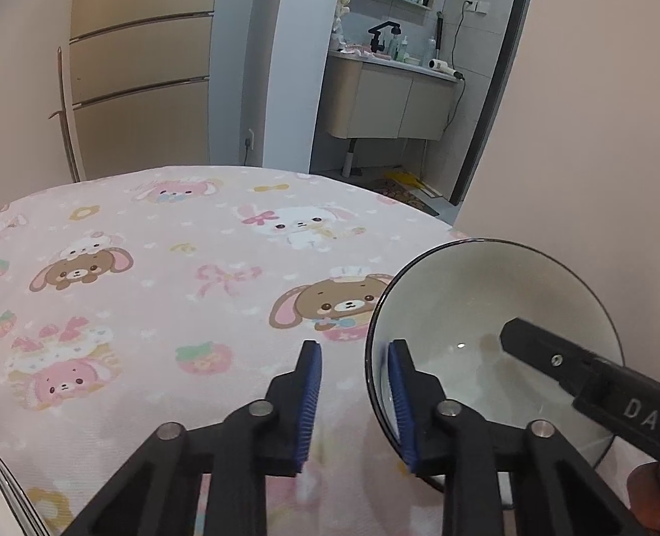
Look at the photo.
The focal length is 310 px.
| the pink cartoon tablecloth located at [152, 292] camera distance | 182 millimeters |
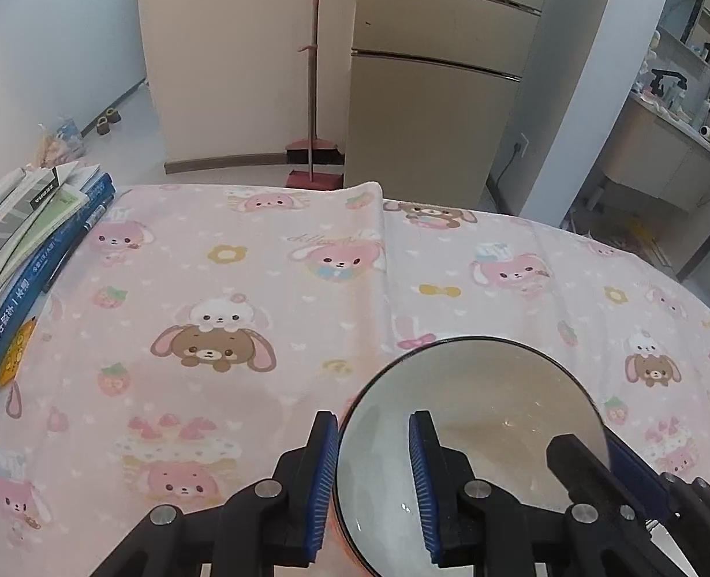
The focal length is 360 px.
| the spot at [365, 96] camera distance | 960 millimeters |
